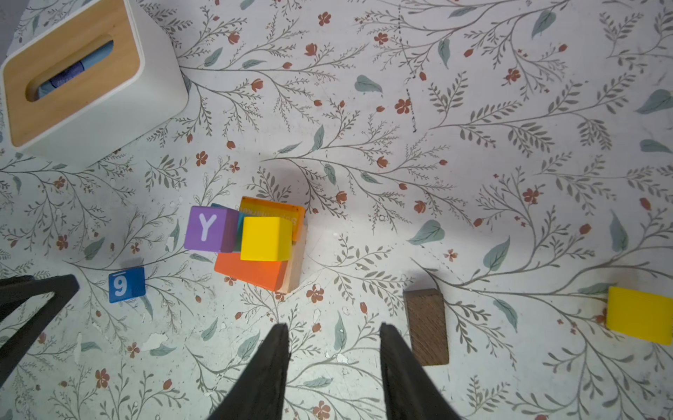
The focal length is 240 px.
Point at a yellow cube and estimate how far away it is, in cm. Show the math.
Position in the image: (267, 232)
Opposite edges: (265, 260), (267, 217)
Apparent span = √((267 − 265)² + (260 − 217)²) = 43 px
Physical span ≈ 2.9 cm
Distance from the camera = focal length × physical span / apparent span = 240 × 2.9 / 43 = 16.2 cm
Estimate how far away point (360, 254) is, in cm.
23.1
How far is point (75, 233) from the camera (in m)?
0.29
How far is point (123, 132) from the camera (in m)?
0.28
